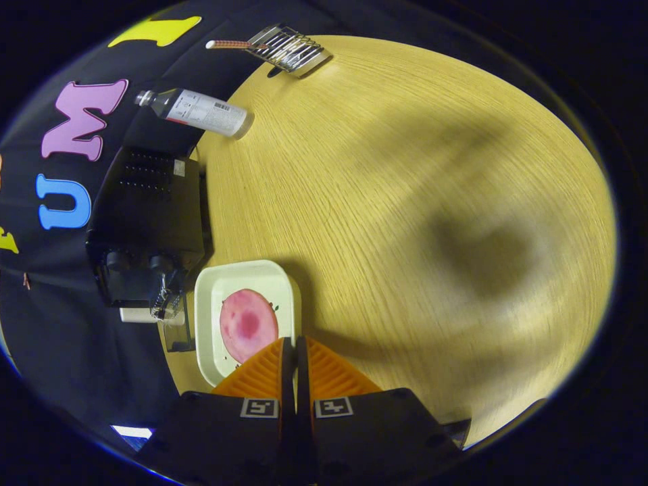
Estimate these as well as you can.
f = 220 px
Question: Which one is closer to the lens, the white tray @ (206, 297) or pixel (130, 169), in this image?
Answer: The white tray @ (206, 297)

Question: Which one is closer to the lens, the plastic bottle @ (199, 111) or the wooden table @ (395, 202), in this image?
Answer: The wooden table

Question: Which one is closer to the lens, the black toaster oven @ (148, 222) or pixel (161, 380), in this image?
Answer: The black toaster oven @ (148, 222)

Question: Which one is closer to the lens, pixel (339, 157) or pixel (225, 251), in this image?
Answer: Pixel (339, 157)

